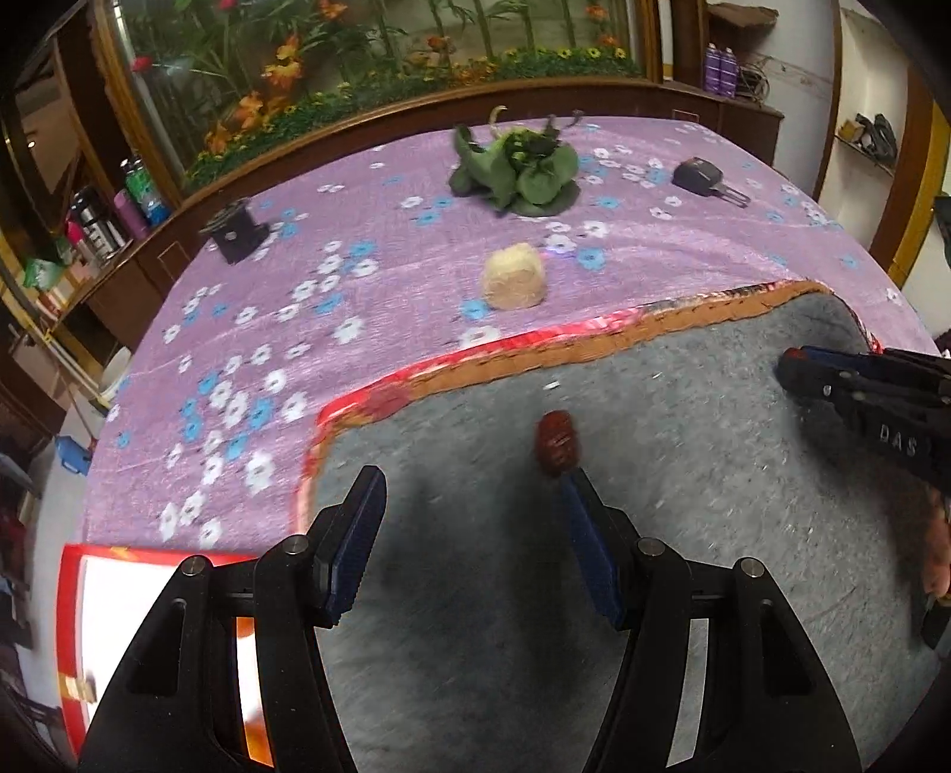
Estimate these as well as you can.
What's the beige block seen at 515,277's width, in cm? 3.9
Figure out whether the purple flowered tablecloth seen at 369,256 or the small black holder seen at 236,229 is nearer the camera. purple flowered tablecloth
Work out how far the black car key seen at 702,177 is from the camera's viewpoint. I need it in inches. 10.7
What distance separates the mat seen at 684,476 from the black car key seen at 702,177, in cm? 32.0
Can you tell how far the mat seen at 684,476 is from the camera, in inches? 5.5
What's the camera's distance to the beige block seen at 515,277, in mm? 201
